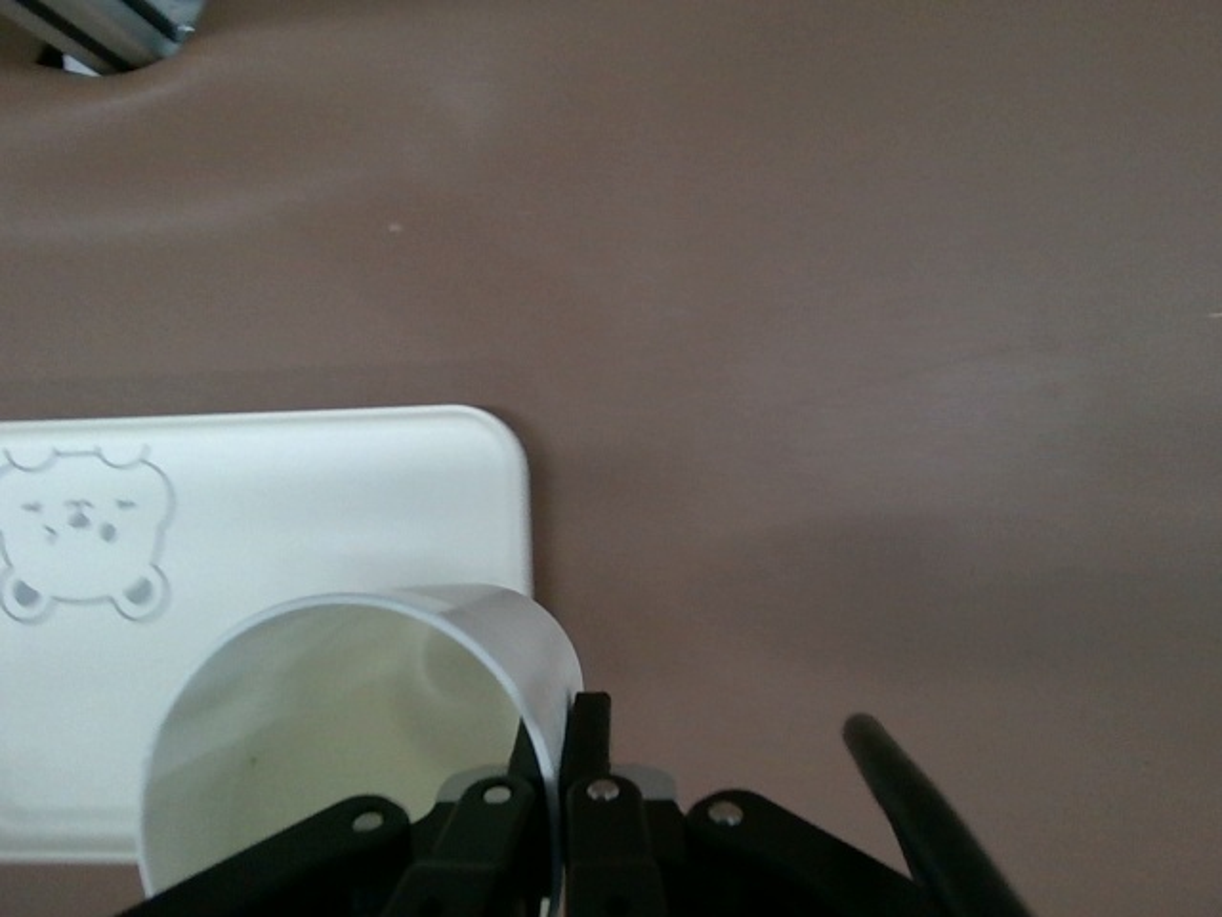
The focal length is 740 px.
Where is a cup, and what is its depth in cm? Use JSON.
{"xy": [340, 696], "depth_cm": 18.9}
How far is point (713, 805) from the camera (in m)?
0.111
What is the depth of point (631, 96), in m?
0.350
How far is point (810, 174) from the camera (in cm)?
34.3
